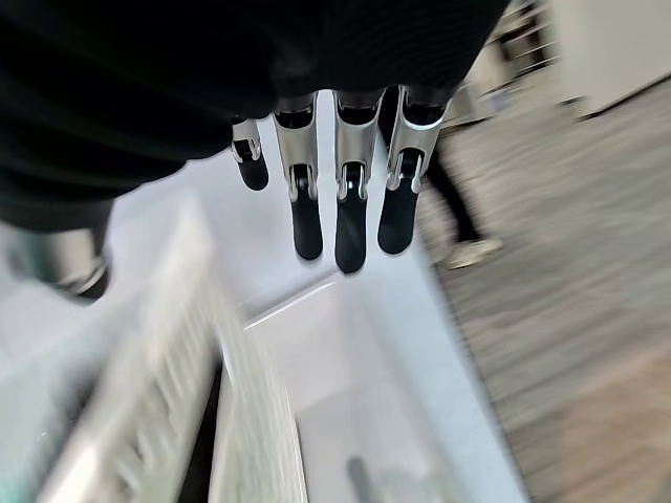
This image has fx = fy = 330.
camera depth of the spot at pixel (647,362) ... 37.2 in
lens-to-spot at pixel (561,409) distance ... 37.3 in
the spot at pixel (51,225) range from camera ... 4.3 in
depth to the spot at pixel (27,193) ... 3.5 in
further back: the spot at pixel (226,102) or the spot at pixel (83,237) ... The spot at pixel (83,237)
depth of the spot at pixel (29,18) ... 1.9 in
